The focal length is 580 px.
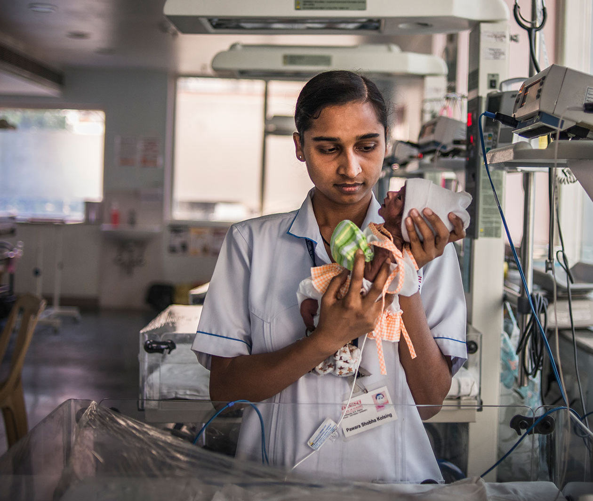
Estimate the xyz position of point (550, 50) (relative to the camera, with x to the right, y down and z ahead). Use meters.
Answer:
(1.54, -1.21, 3.51)

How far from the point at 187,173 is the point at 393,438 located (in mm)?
6844

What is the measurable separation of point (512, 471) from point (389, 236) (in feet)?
1.47

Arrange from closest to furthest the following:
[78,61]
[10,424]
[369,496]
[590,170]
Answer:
[369,496] < [590,170] < [10,424] < [78,61]

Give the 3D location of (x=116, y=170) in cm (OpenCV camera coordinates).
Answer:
(-228, -102, 734)

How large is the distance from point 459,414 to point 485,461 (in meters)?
0.09

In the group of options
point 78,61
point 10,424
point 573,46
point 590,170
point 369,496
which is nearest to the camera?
point 369,496

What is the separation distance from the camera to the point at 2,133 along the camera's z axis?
764cm

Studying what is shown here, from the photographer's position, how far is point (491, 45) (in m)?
2.06

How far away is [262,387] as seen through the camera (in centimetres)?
107

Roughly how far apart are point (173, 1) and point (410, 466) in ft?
5.31

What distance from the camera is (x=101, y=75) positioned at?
24.0 feet

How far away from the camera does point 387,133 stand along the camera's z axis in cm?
121

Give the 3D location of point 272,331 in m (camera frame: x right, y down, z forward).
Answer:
(-0.05, 0.16, 1.14)

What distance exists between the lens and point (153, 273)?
7.39 m

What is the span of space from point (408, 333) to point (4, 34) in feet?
20.2

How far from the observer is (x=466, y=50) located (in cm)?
517

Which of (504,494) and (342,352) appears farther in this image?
(342,352)

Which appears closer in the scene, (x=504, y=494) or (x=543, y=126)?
(x=504, y=494)

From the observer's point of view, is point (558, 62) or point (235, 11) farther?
point (558, 62)

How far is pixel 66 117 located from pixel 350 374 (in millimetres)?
7474

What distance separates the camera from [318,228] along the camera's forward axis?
1.20m

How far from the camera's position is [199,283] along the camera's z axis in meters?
7.14
